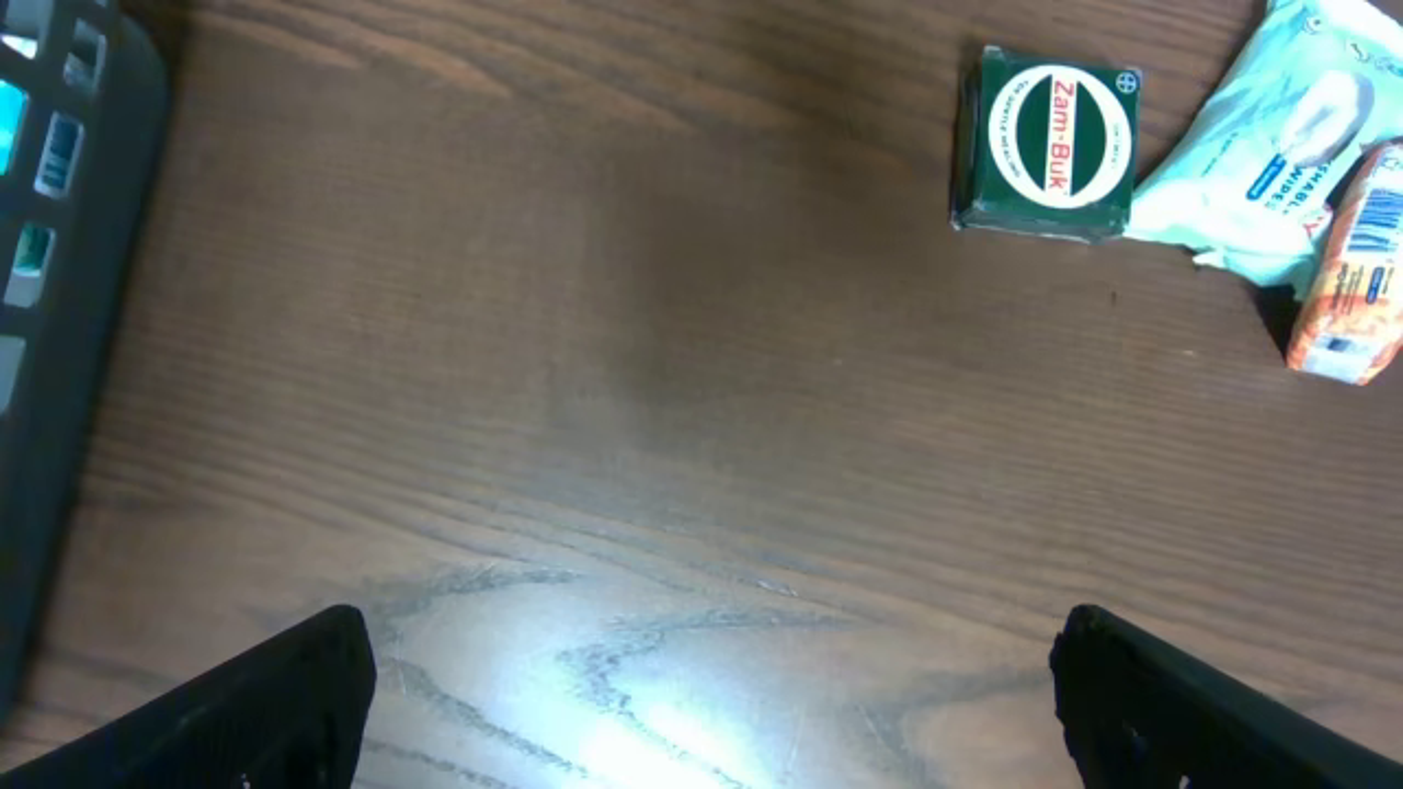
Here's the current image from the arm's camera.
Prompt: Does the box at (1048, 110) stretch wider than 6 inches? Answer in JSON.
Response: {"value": false}

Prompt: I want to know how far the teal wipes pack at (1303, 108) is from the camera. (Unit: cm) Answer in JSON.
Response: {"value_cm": 26.2}

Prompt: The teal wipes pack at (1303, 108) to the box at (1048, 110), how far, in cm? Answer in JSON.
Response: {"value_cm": 9.5}

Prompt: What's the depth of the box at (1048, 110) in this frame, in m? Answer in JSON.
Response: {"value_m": 0.262}

